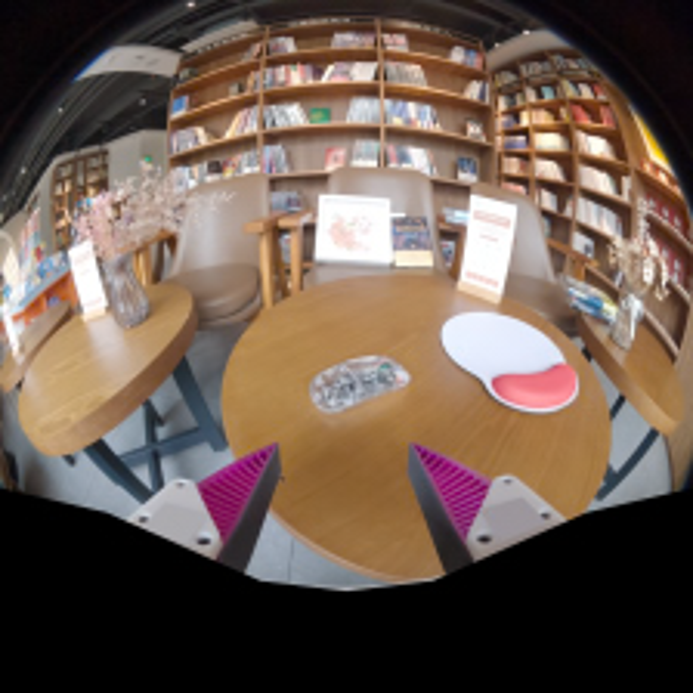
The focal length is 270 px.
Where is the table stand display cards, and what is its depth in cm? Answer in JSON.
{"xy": [357, 227], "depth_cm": 100.1}
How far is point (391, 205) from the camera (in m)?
1.025
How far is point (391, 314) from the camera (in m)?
0.468
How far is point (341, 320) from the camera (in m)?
0.446
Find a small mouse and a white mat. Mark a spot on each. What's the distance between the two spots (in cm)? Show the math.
Small mouse: at (357, 385), depth ≈ 29.3 cm
White mat: at (505, 351), depth ≈ 37.7 cm
Difference across the image ≈ 24.3 cm
Depth difference = 37.7 - 29.3 = 8.4 cm
Distance = √(difference across the image² + depth difference²) = √(24.3² + 8.4²) = 25.7 cm
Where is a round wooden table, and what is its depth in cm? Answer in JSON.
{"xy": [372, 465], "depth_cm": 22.9}
